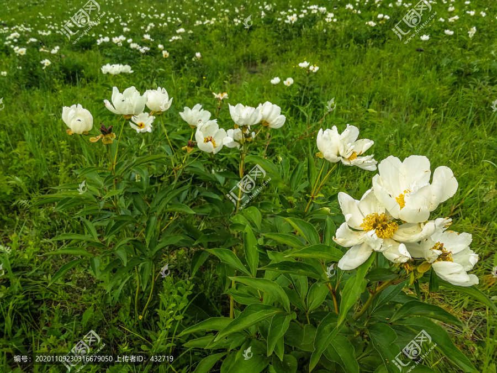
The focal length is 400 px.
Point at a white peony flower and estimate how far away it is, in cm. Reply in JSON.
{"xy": [376, 232], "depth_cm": 47.8}
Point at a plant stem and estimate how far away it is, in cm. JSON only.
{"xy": [151, 290], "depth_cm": 84.9}
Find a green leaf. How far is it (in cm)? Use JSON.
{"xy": [354, 288], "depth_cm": 46.3}
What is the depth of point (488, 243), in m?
1.023
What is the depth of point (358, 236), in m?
0.491
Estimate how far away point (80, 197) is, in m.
0.706
